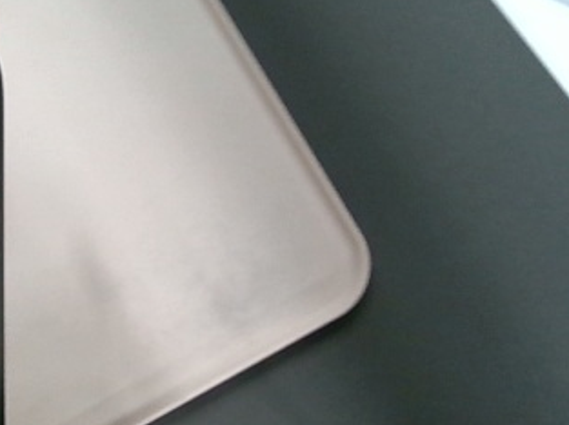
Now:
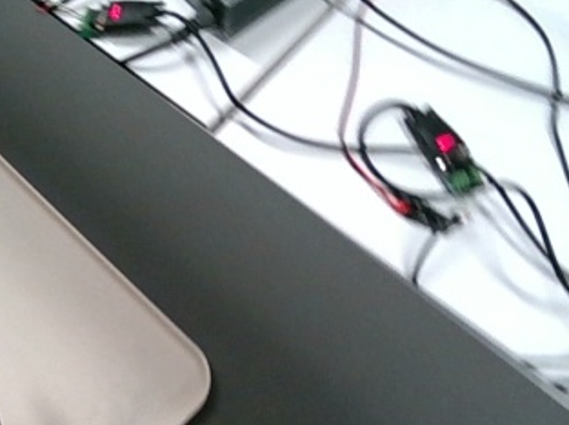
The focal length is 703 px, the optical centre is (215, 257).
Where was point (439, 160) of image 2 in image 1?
out of view
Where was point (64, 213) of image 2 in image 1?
[217, 0]
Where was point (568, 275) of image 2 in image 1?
out of view
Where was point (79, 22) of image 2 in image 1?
out of view
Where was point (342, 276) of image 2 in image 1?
out of view
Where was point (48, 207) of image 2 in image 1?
out of view
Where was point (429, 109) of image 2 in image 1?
out of view
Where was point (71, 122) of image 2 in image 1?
out of view
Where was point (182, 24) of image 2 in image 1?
out of view
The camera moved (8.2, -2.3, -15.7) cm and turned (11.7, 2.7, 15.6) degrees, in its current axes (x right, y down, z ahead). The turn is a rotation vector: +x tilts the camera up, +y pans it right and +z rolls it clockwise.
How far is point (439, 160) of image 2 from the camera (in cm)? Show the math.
In image 1: out of view, so can't triangulate
Estimated depth ≈ 59.6 cm
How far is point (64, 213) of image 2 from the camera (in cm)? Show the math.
In image 1: (217, 0)
Lens distortion: small
With the camera's turn undone = (217, 0) rotated by (-11.7, -2.7, -15.6) degrees = (138, 164)
Parallax in x = 138 - 64 = 74 px
Pixels from centre = 138 - 215 = -77 px
Depth = (focal length · move right - pixels from centre · move ahead) / parallax = (703 · 8.2 - (-77) · (-15.7)) / 74 = (5764.6 - 1208.9) / 74 = 4555.7 / 74 = 61.6 cm
